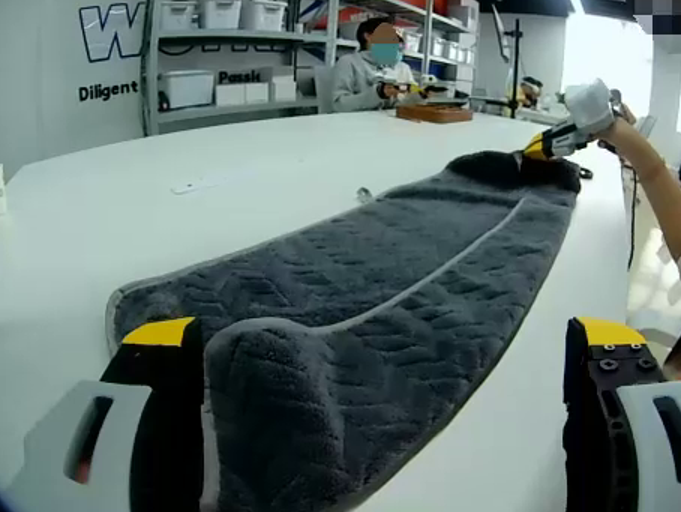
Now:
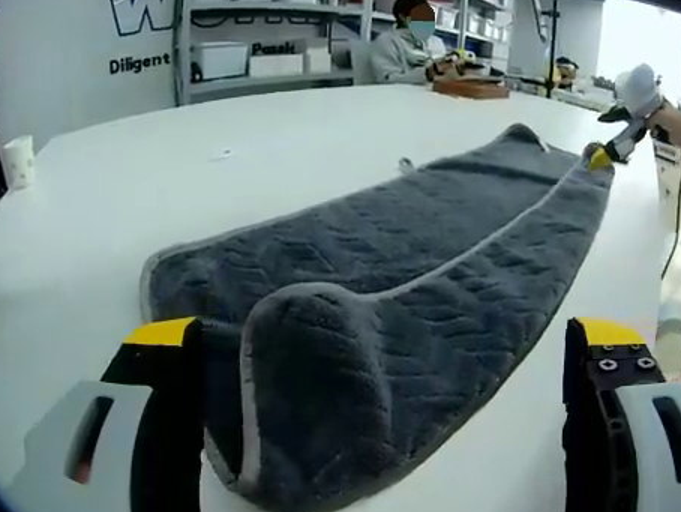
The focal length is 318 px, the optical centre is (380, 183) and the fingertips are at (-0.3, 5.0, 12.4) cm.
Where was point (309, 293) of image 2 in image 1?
[259, 328]
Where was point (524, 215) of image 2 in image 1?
[482, 240]
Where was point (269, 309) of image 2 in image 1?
[223, 344]
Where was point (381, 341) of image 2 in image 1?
[333, 372]
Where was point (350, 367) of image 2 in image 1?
[298, 398]
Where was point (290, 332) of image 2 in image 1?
[241, 366]
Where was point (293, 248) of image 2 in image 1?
[250, 282]
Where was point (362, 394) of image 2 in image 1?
[311, 424]
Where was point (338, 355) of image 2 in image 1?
[287, 387]
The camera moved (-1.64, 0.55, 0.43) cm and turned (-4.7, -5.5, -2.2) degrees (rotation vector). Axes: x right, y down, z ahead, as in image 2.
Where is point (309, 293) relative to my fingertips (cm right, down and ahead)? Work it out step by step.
In image 1: (259, 328)
Lens distortion: too large to triangulate
Depth by eye ~ 15.5 cm
Right of the camera ~ -3.7 cm
Down from the camera ~ 5.7 cm
From the fingertips = (right, down, depth) - fingertips = (-3.7, 5.7, 15.5) - (-0.3, 5.0, 12.4) = (-3.4, 0.7, 3.1) cm
Between the fingers? no
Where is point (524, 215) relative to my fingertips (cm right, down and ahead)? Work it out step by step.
In image 1: (482, 240)
Lens distortion: too large to triangulate
Depth by eye ~ 33.5 cm
Right of the camera ~ 16.4 cm
Down from the camera ~ 3.6 cm
From the fingertips = (right, down, depth) - fingertips = (16.4, 3.6, 33.5) - (-0.3, 5.0, 12.4) = (16.7, -1.4, 21.1) cm
Between the fingers? no
